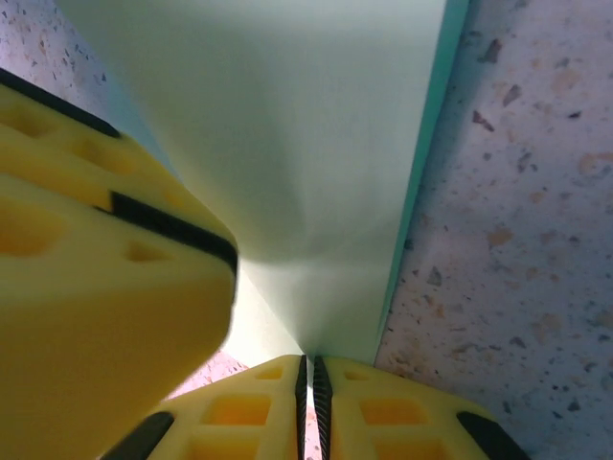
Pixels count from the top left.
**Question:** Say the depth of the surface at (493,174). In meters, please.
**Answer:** approximately 0.061 meters

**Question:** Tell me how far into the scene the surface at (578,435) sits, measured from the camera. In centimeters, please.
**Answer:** approximately 6.5 centimeters

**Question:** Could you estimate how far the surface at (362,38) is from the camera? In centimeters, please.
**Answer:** approximately 6.5 centimeters

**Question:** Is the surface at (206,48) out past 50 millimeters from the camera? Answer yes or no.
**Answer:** yes

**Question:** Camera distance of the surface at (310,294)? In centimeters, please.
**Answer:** approximately 8.7 centimeters

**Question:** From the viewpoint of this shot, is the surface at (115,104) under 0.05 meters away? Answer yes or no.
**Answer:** no

